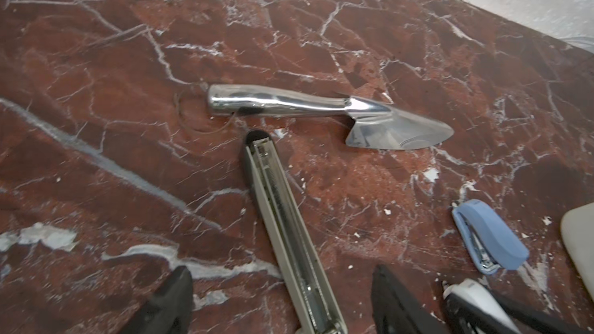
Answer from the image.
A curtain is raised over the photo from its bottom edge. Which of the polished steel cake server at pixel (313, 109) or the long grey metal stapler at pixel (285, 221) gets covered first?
the long grey metal stapler
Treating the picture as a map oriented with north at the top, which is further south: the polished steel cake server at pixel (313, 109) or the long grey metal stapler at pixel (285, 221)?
the long grey metal stapler
